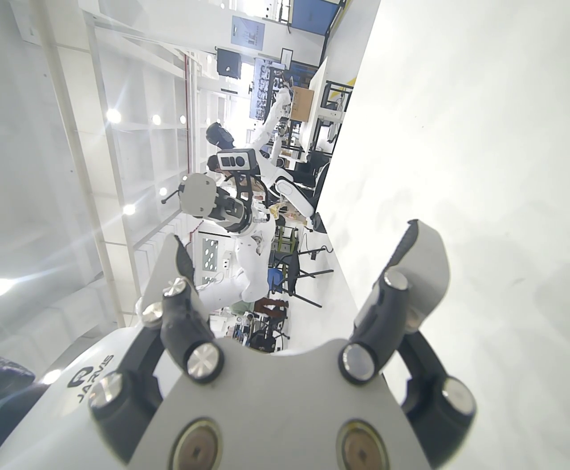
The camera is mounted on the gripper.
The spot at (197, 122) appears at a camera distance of 4.63 meters.
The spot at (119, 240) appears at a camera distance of 3.22 meters.
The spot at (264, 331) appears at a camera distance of 3.19 meters.
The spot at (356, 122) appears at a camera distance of 0.47 meters.
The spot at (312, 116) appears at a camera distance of 1.45 meters.
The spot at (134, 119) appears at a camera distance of 3.49 meters.
